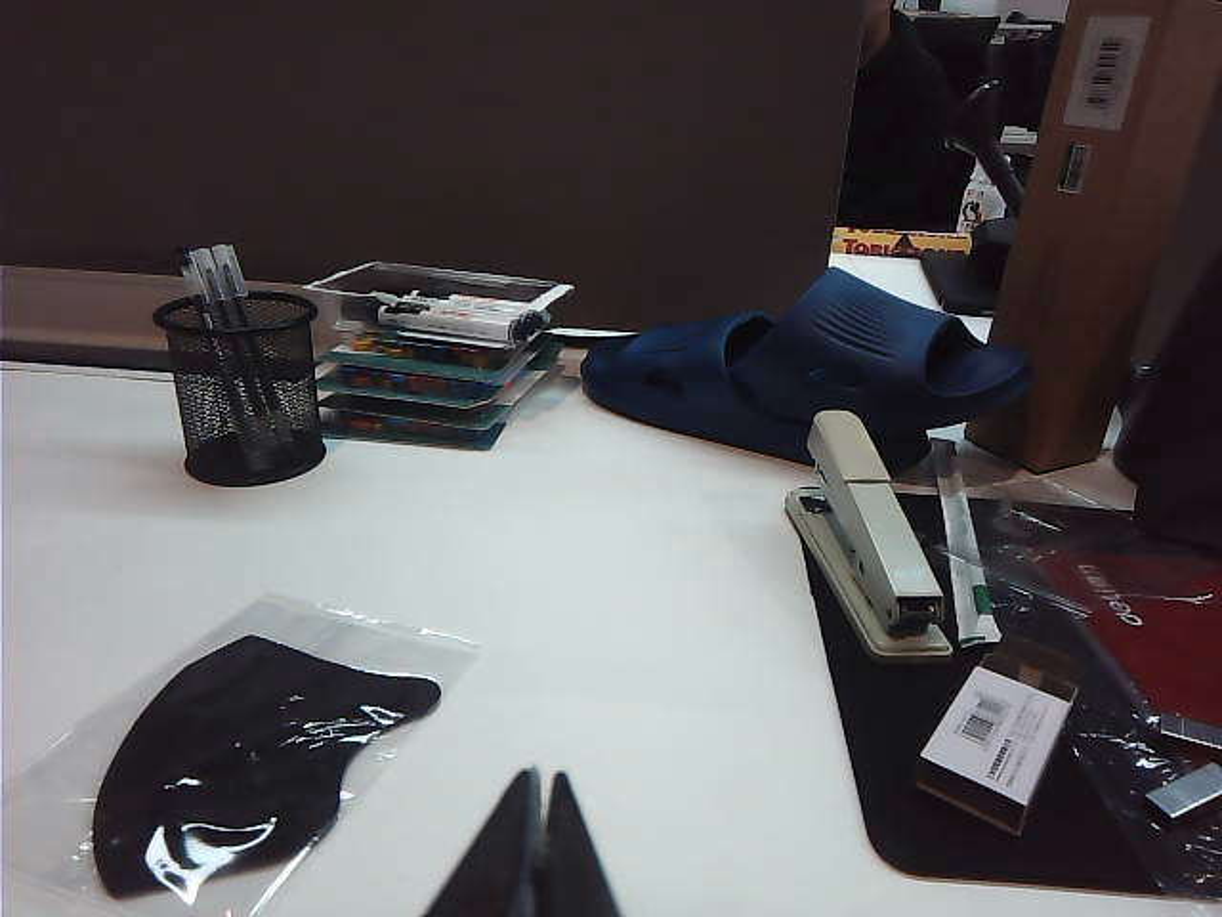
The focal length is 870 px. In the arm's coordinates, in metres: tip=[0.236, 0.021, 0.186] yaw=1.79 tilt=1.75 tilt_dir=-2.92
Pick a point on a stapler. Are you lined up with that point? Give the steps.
Stapler: at (869, 537)
Going straight down, the gripper lands: below the picture
Gap right in the picture: about 0.124 m
Gap up in the picture: about 0.296 m
Picture right, in the arm's axes = (cos(yaw), sin(yaw)) = (cos(1.79), sin(1.79)) = (-0.217, 0.976)
Picture up, in the arm's axes = (-sin(yaw), cos(yaw)) = (-0.976, -0.217)
Move = gap right * picture right + gap up * picture up = 0.124 * (-0.217, 0.976) + 0.296 * (-0.976, -0.217) = (-0.316, 0.057) m
Target = tip + move = (0.236, 0.021) + (-0.316, 0.057) = (-0.080, 0.078) m
Length of the move = sqrt((-0.316)^2 + 0.057^2) = 0.321 m
Lined up (within 0.02 m)? 0.321 >= 0.02, so no
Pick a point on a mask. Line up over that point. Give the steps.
Mask: at (251, 767)
Going straight down, the gripper lands: below the picture
Gap right in the picture: about -0.126 m
Gap up in the picture: about 0.181 m
Picture right, in the arm's axes = (cos(yaw), sin(yaw)) = (cos(1.79), sin(1.79)) = (-0.217, 0.976)
Picture up, in the arm's axes = (-sin(yaw), cos(yaw)) = (-0.976, -0.217)
Move = gap right * picture right + gap up * picture up = -0.126 * (-0.217, 0.976) + 0.181 * (-0.976, -0.217) = (-0.149, -0.162) m
Target = tip + move = (0.236, 0.021) + (-0.149, -0.162) = (0.087, -0.141) m
Length of the move = sqrt((-0.149)^2 + (-0.162)^2) = 0.220 m
Lined up before the move (within 0.02 m)? 0.220 >= 0.02, so no
